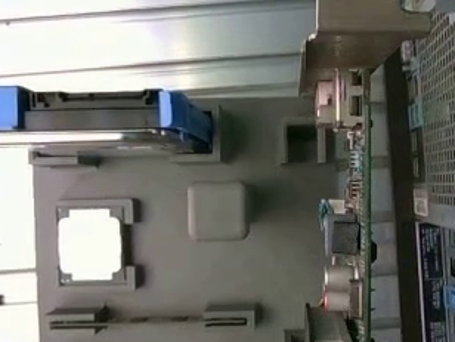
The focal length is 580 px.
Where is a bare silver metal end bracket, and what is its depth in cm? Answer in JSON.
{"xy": [362, 24], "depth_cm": 12.4}
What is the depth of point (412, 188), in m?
0.411
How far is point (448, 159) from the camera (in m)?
0.317
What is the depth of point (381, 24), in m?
0.124
